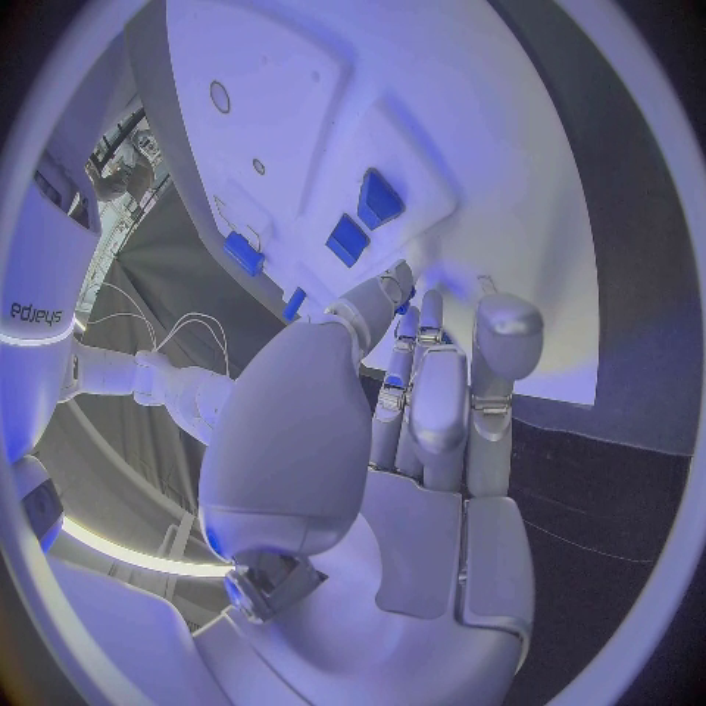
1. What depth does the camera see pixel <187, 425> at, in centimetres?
28.4 cm
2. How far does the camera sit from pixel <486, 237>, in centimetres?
8.2 cm
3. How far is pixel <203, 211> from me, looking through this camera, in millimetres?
293 mm
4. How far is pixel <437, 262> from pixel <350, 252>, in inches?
2.2 in
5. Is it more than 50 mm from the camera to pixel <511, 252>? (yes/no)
yes
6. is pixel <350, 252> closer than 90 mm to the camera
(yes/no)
no
